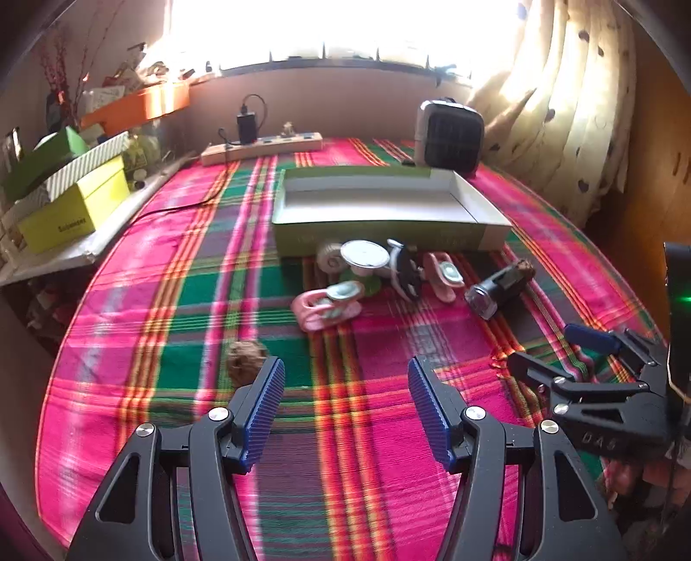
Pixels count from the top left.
* **farther item, the spot at (165, 149) vs the spot at (281, 462):** the spot at (165, 149)
* **the spot at (404, 472) depth from viewpoint:** 116 millimeters
* **the spot at (240, 447)-to-spot at (117, 321) depth gap:** 110 millimeters
* **depth to the spot at (185, 156):** 533 millimeters
* **the spot at (223, 390) depth from viewpoint:** 146 millimeters
